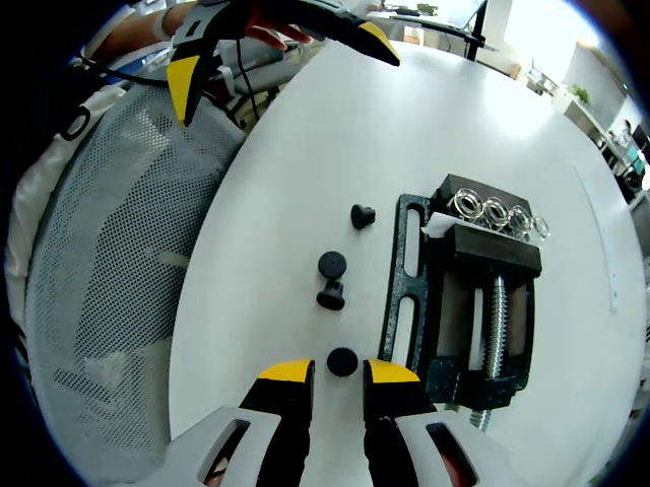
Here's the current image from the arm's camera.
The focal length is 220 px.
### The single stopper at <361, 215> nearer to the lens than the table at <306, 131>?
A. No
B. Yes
B

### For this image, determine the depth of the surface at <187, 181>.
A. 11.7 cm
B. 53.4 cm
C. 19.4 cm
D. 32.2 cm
C

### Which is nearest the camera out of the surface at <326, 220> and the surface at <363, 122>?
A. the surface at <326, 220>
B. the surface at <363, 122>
A

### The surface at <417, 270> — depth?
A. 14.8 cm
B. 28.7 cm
A

